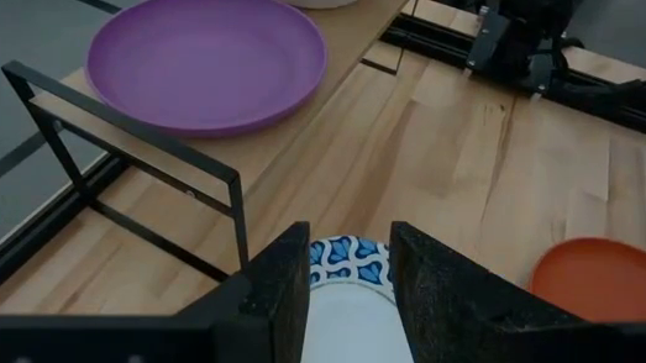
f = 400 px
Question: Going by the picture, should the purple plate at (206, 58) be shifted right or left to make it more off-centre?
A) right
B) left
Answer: B

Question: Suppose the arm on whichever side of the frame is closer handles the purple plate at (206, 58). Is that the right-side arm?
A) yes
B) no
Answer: B

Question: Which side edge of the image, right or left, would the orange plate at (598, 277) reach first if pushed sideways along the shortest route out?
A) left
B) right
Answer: B

